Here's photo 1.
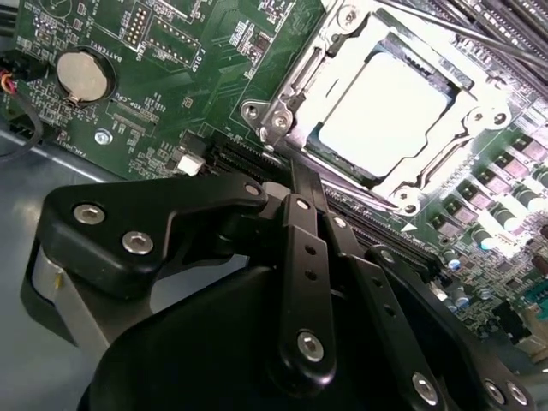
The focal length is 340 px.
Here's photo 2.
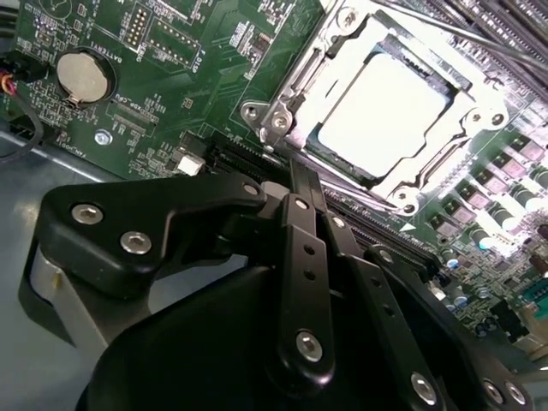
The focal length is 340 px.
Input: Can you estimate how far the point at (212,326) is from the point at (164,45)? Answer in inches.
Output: 4.6 inches
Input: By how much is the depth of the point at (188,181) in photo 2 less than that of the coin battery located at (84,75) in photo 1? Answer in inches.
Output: 1.3 inches
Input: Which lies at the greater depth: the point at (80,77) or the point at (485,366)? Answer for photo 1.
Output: the point at (80,77)
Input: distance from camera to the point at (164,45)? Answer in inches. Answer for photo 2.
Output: 5.4 inches
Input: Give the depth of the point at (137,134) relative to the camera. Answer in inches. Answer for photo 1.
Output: 6.2 inches
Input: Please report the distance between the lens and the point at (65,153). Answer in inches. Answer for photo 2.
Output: 6.3 inches
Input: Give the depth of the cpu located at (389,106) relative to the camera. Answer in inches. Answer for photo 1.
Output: 5.5 inches
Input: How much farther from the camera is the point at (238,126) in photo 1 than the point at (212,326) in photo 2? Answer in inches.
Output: 3.3 inches
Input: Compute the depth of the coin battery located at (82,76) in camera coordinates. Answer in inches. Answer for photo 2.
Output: 5.4 inches
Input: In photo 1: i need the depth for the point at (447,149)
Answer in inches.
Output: 6.0 inches
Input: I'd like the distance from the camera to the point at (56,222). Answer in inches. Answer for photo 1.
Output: 2.7 inches
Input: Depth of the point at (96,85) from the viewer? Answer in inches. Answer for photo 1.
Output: 5.5 inches
